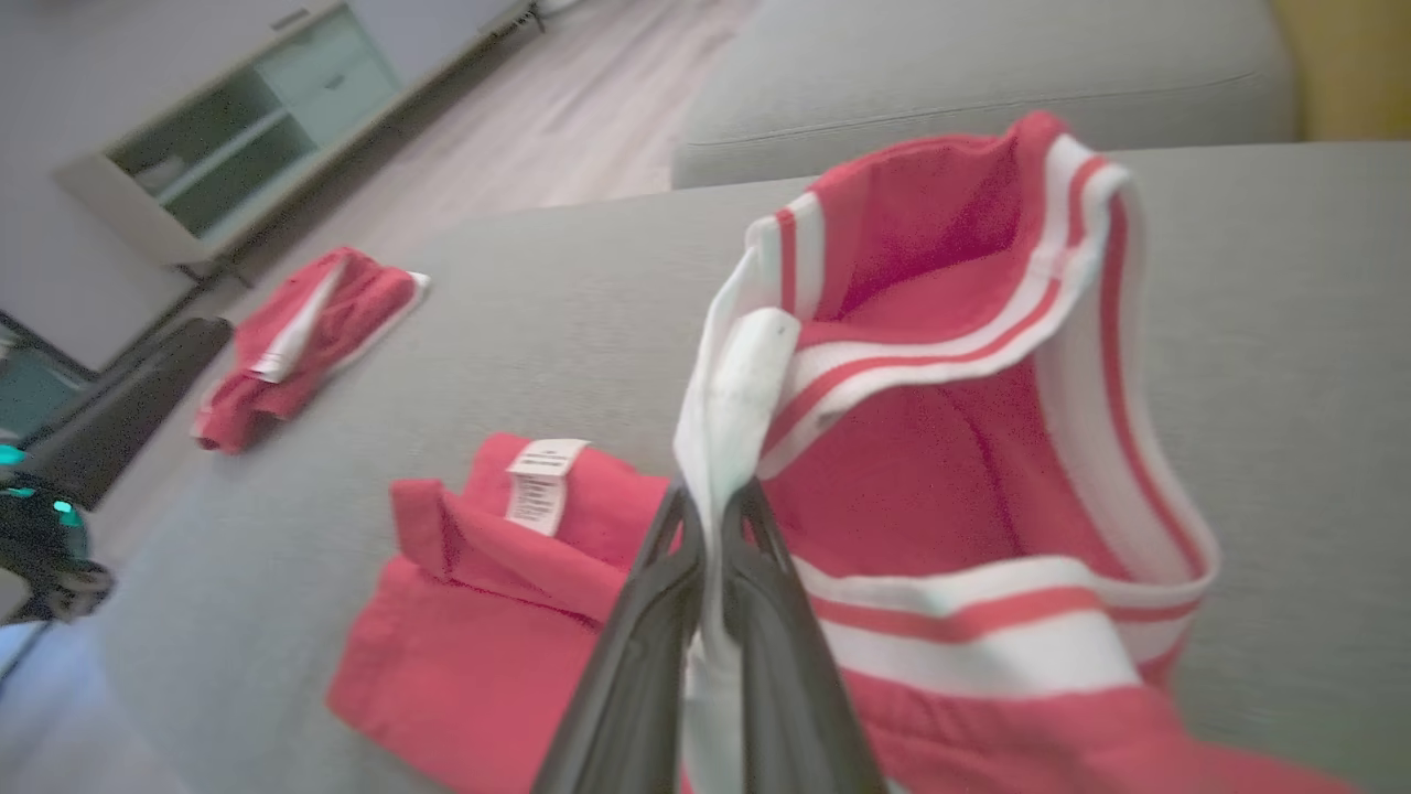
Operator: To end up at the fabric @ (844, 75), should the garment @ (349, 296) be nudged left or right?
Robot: Right
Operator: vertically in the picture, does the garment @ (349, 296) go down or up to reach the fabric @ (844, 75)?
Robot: Up
